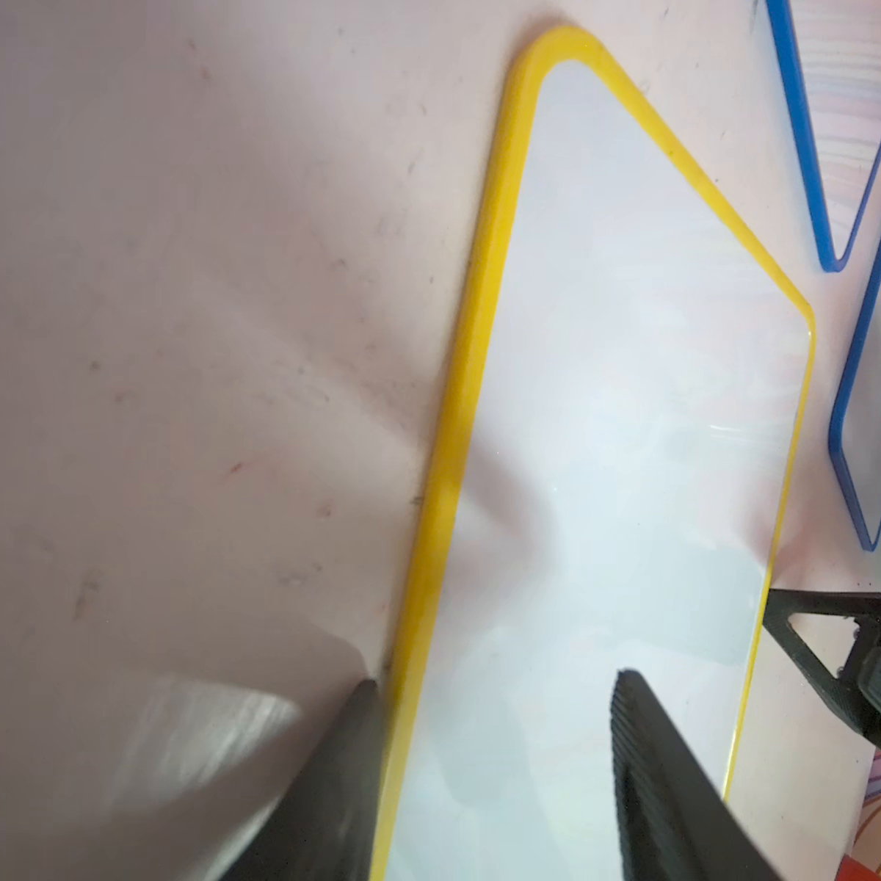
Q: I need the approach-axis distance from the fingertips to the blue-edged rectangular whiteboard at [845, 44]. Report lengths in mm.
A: 208 mm
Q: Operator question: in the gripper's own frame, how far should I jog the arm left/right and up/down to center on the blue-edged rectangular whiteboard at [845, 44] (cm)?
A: Right: 16.4 cm, up: 13.5 cm
